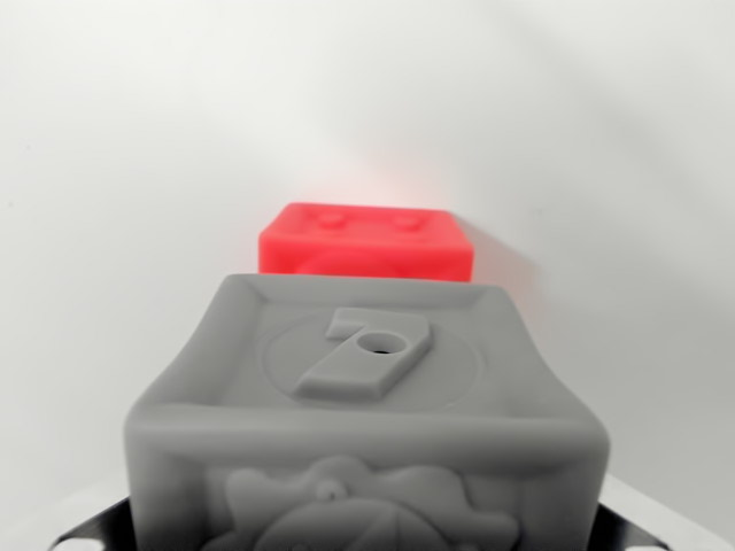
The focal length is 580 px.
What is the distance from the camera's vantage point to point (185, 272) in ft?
0.65

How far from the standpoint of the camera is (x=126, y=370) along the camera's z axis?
8.16 inches

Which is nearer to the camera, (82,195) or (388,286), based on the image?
(388,286)

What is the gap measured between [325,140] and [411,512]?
0.14m

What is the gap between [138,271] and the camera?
0.20 metres

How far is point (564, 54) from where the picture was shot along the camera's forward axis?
178mm

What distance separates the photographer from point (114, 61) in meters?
0.18

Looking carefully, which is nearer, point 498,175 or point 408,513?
point 408,513

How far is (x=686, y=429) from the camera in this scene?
21.5cm

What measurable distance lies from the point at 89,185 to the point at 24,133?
2.4 cm

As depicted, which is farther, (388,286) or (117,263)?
(117,263)

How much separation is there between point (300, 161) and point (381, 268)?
60mm

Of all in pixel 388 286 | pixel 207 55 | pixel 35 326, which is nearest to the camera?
pixel 388 286

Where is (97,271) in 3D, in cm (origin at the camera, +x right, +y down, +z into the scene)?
(-9.4, -0.2, 19.6)

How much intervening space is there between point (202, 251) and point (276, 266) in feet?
0.20

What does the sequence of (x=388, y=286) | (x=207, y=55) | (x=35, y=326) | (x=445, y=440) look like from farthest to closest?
(x=35, y=326), (x=207, y=55), (x=388, y=286), (x=445, y=440)

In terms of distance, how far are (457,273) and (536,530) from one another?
0.08 m

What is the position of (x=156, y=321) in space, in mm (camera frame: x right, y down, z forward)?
(-76, 15, 202)

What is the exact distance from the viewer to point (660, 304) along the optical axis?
0.660 ft

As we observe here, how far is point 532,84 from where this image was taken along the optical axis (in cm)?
18.0

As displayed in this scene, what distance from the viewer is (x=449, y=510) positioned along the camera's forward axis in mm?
72

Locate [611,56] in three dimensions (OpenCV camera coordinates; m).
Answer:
(0.071, -0.067, 0.178)

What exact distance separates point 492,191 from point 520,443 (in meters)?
0.13
